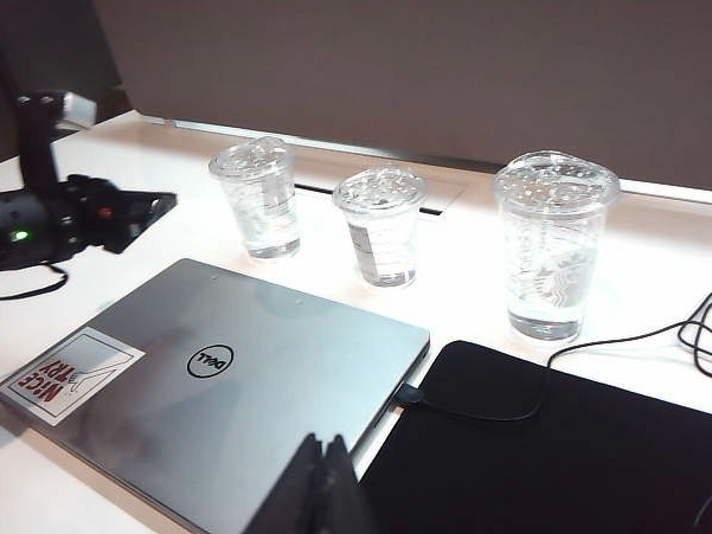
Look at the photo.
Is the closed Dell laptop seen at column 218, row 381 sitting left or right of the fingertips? left
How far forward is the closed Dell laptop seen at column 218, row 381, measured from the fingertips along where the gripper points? ~10.3 inches
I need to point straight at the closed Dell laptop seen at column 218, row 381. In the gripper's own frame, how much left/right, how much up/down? left 5.1 inches, down 9.8 inches
